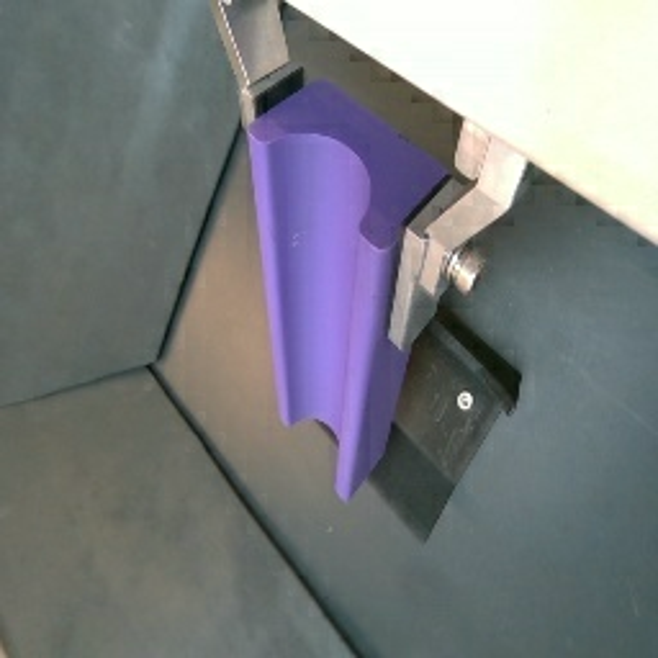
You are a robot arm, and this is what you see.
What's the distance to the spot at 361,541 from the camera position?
34.2 centimeters from the camera.
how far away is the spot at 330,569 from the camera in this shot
About 35.8 centimeters.
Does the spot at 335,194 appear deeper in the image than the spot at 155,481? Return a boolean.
False
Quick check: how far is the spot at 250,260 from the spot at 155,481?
Straight line: 19.1 centimeters.
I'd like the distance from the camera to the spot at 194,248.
The camera is 40.4 centimeters from the spot at 194,248.
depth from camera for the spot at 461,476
Approximately 29.9 centimeters.
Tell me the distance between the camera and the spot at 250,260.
37.7 centimeters or so.
